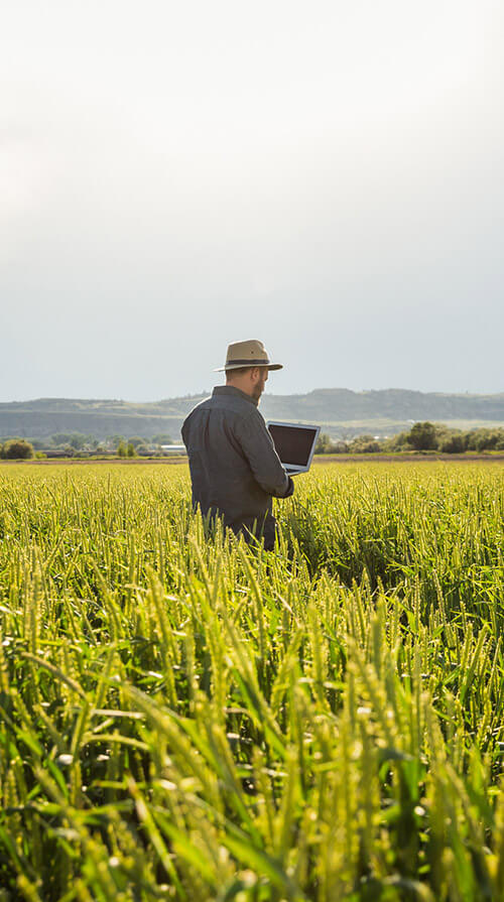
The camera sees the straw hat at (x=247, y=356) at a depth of three hundred sixteen centimetres.
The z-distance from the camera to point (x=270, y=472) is two hundred ninety-four centimetres.
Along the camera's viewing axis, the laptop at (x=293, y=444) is three hundred forty-seven centimetres out.
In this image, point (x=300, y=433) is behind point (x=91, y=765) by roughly two hundred eighteen centimetres.
